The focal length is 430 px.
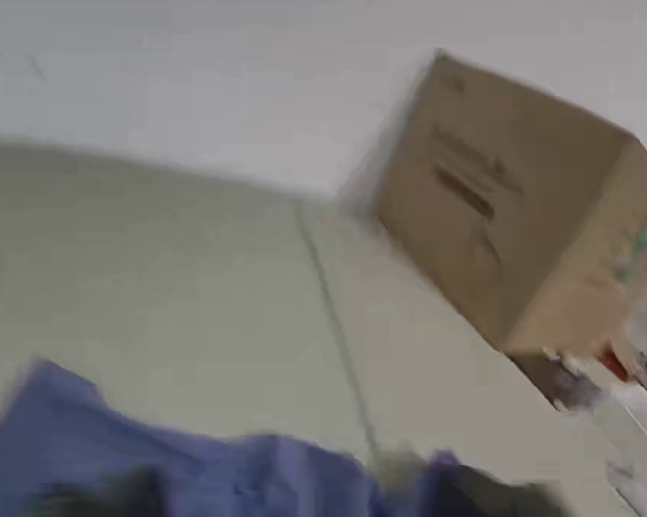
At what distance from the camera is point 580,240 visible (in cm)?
72.3

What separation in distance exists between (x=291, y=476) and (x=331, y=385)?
16.1 cm

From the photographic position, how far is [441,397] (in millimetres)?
606

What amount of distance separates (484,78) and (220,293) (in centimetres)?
80.5

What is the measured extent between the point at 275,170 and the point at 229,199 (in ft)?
0.66

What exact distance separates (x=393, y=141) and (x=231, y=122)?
46.3 cm

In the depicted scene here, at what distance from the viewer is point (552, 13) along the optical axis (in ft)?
3.67

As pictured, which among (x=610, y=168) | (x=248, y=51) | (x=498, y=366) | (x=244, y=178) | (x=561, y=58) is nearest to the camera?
(x=610, y=168)

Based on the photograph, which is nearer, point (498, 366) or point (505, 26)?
point (498, 366)

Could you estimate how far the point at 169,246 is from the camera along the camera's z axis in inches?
26.37

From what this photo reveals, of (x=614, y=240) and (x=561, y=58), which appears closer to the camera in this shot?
(x=614, y=240)

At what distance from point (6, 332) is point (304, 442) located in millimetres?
351

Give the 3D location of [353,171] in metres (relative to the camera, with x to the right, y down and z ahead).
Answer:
(0.084, -0.243, 1.189)

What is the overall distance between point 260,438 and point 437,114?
948 millimetres

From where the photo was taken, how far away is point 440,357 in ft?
2.33

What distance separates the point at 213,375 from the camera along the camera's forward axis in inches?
18.43

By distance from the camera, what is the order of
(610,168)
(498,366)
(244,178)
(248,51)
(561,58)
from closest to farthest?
(610,168)
(498,366)
(248,51)
(244,178)
(561,58)

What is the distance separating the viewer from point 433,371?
66.1 centimetres

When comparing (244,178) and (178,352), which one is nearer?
(178,352)

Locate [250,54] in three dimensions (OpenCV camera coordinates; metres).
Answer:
(-0.160, -0.469, 0.904)

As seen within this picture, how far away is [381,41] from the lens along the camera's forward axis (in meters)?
1.00

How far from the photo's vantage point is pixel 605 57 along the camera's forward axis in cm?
129.2

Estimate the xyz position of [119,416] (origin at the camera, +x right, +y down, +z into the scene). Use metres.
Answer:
(-0.196, 0.152, 0.364)
